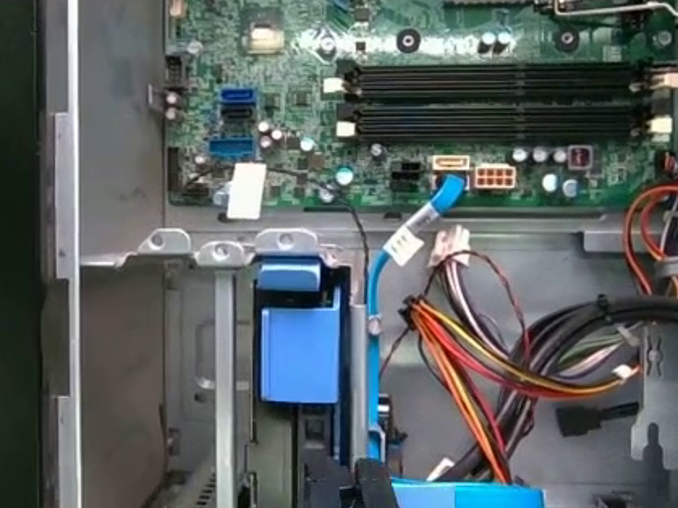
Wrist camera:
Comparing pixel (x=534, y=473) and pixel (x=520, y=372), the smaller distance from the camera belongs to pixel (x=520, y=372).
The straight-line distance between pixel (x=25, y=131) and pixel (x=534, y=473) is 0.287 m.
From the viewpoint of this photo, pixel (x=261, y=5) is 0.311 m away.
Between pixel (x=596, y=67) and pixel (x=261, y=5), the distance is 0.162 m.
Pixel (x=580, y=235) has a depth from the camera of 0.320 m.
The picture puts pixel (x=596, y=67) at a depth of 0.302 m.
